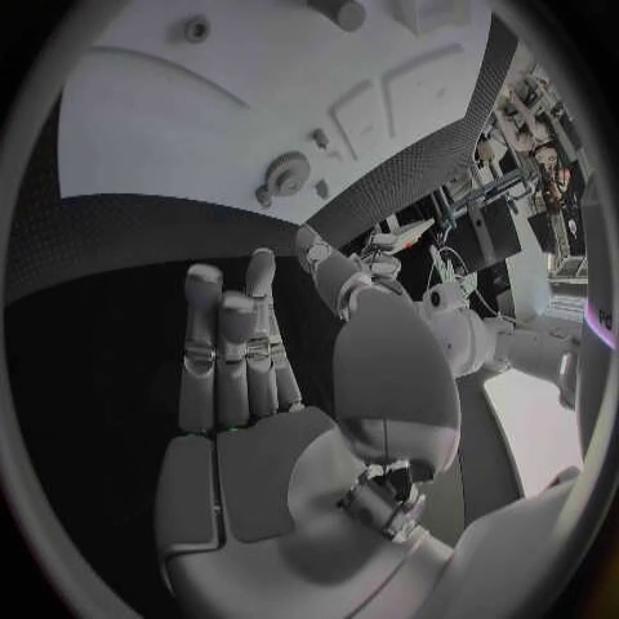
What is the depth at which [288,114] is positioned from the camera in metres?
0.127

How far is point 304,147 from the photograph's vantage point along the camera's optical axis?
0.581 ft

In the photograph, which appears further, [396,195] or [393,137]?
[396,195]

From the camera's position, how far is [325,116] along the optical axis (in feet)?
0.470

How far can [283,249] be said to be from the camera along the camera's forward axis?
467 millimetres

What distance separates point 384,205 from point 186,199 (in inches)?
20.93

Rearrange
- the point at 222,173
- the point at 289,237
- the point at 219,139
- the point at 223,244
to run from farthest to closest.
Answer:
the point at 289,237
the point at 223,244
the point at 222,173
the point at 219,139

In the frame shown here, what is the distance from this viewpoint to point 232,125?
114 mm

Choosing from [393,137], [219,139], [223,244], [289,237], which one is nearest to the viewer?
[219,139]

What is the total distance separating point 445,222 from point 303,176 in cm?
133.9

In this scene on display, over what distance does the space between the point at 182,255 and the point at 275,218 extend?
17.7 centimetres

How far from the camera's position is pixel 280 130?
0.467 feet

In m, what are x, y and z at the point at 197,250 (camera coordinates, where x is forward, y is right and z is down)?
(0.265, -0.186, -0.082)

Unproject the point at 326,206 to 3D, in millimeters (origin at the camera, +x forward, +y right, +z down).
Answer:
(356, 49, -179)

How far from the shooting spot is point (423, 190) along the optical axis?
0.457 m

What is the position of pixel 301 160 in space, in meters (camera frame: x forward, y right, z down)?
(0.184, -0.004, -0.145)

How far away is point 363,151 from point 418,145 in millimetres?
139

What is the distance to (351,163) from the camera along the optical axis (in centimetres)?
23.7

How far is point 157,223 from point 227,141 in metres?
0.122

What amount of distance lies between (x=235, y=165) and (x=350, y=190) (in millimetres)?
251

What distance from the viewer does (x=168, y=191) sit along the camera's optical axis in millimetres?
132

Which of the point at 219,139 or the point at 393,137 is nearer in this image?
the point at 219,139

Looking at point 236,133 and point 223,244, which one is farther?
point 223,244
